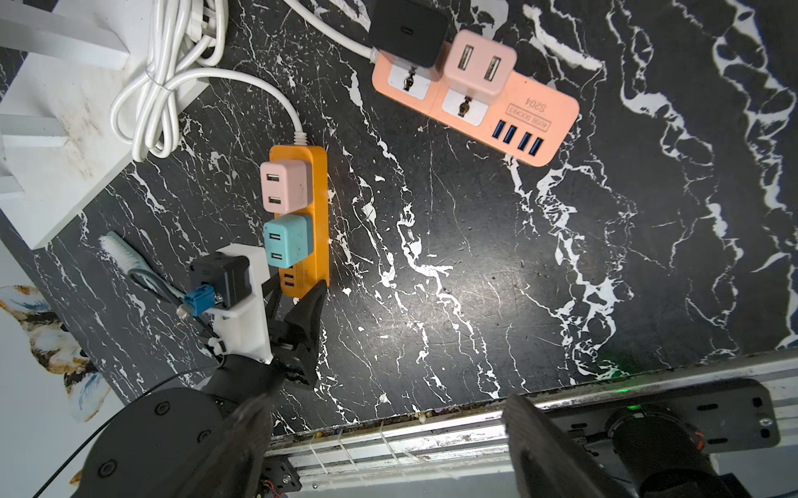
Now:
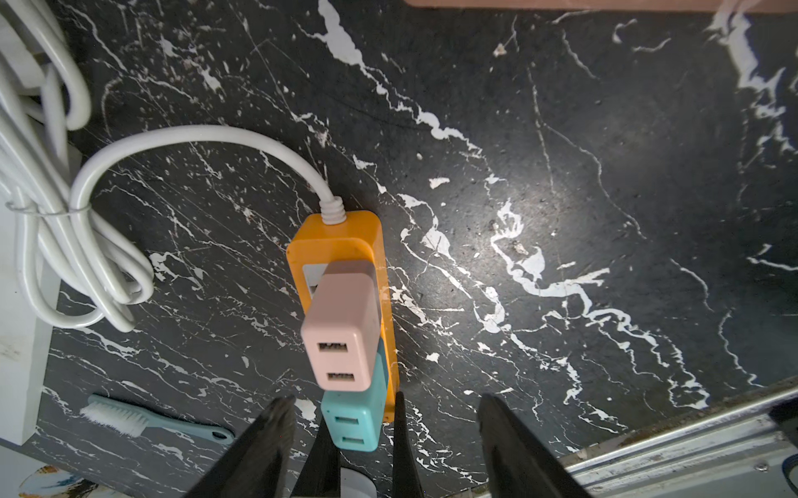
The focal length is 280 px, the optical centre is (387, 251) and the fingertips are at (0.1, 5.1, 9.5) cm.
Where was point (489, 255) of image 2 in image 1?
[394, 232]
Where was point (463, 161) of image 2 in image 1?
[393, 173]
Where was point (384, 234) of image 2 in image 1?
[343, 193]
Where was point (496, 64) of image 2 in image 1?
[417, 134]
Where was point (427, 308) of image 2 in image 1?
[353, 253]
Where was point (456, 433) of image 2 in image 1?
[344, 364]
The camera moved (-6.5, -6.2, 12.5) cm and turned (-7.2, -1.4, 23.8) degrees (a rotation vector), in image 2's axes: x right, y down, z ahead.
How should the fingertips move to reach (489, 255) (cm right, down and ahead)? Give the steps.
Match in image 1: (394, 232)
Lens distortion: small
Without the rotation = (394, 232) rotated by (7.2, 1.4, -23.8) degrees = (385, 194)
Disparity in x = 385 − 489 = -104 px
Pixels from centre = 385 − 387 = -2 px
Depth = (focal length × move right − pixels from centre × move ahead) ÷ disparity = (280 × (-6.5) − (-2) × 12.5) ÷ (-104) = (-1820 − (-25)) ÷ (-104) = -1795 ÷ (-104) = 17.3 cm
Right of the camera = (x − centre x) × depth ÷ focal length = (489 − 387) × 17.3 ÷ 280 = 6.3 cm
Down from the camera = (y − centre y) × depth ÷ focal length = (255 − 251) × 17.3 ÷ 280 = 0.2 cm
Offset = (right, down, depth) − fingertips = (6.3, 0.2, 17.3) − (0.1, 5.1, 9.5) = (6.2, -4.9, 7.8) cm
Between the fingers? no
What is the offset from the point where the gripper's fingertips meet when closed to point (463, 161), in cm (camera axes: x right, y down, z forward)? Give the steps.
Match in image 1: (393, 173)
Lens distortion: small
Without the rotation = (393, 173) rotated by (7.2, 1.4, -23.8) degrees = (359, 138)
Disparity in x = 359 − 463 = -104 px
Pixels from centre = 359 − 387 = -28 px
Depth = (focal length × move right − pixels from centre × move ahead) ÷ disparity = (280 × (-6.5) − (-28) × 12.5) ÷ (-104) = (-1820 − (-350)) ÷ (-104) = -1470 ÷ (-104) = 14.1 cm
Right of the camera ≈ 3.8 cm
Down from the camera ≈ -4.3 cm
Offset = (right, down, depth) − fingertips = (3.8, -4.3, 14.1) − (0.1, 5.1, 9.5) = (3.7, -9.4, 4.6) cm
Between the fingers? no
